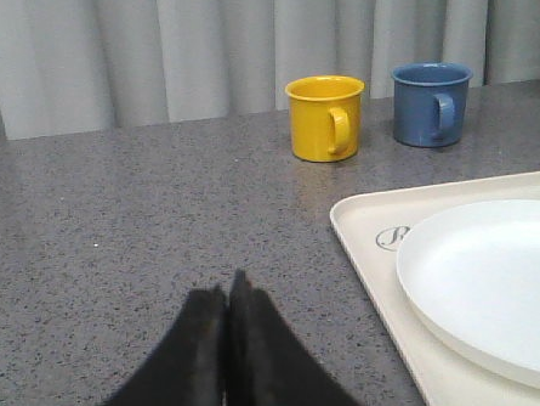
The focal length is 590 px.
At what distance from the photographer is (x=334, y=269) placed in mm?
423

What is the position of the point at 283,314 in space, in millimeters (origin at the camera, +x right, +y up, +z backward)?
(8, -70, -377)

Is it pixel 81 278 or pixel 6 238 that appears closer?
pixel 81 278

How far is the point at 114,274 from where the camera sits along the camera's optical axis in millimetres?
429

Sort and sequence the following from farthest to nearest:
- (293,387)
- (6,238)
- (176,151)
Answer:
(176,151) → (6,238) → (293,387)

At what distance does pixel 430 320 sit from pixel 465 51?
1.639ft

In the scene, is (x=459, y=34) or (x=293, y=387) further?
(x=459, y=34)

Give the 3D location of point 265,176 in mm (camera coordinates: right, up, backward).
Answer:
(-5, 25, -568)

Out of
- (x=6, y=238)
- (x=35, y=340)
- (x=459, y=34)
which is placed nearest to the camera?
(x=35, y=340)

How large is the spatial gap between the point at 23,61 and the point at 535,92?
601mm

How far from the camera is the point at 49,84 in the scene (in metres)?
0.680

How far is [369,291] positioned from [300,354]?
30.0 cm

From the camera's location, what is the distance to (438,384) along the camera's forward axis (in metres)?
0.320

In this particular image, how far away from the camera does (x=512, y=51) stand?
2.512 ft

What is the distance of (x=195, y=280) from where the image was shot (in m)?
0.419

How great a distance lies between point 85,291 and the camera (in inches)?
16.23

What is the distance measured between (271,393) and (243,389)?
0.58 inches

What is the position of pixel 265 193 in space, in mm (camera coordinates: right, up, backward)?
(-4, 8, -536)

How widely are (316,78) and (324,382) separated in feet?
1.823

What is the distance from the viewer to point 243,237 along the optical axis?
1.536 ft

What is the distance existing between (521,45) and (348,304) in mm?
525

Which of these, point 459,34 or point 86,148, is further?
point 459,34

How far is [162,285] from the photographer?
1.358 feet
